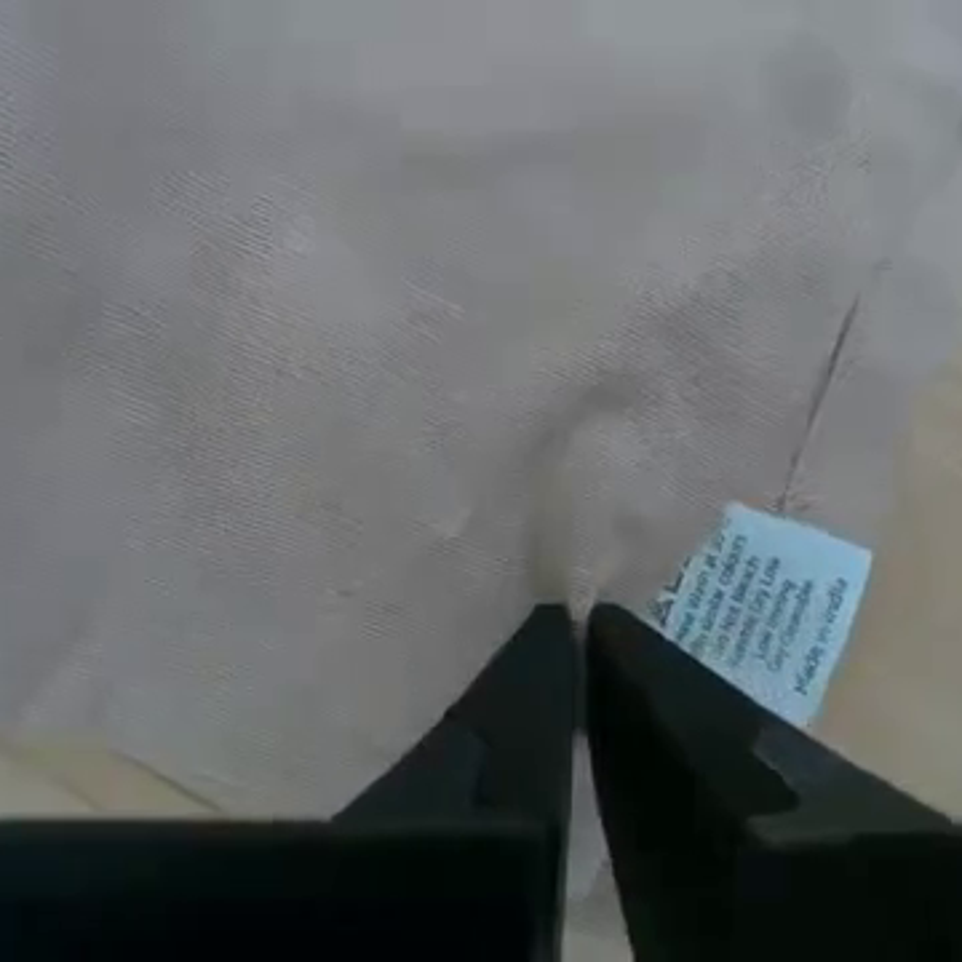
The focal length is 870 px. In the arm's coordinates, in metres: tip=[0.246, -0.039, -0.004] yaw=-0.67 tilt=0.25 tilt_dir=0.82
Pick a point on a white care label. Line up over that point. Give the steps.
White care label: at (768, 613)
Going straight down, the gripper lands at: (567, 622)
Gap right in the image ≈ 0.026 m
Gap up in the image ≈ 0.000 m
Image right, in the arm's axes = (cos(yaw), sin(yaw)) = (cos(-0.67), sin(-0.67)) = (0.784, -0.621)
Image up, in the arm's axes = (-sin(yaw), cos(yaw)) = (0.621, 0.784)
Move = gap right × image right + gap up × image up = 0.026 × (0.784, -0.621) + 0.000 × (0.621, 0.784) = (0.020, -0.016) m
Target = tip + move = (0.246, -0.039) + (0.020, -0.016) = (0.266, -0.055) m
Distance to move = √(0.020² + (-0.016)²) = 0.026 m
Already lined up (within 0.02 m)? 0.026 ≥ 0.02, so no
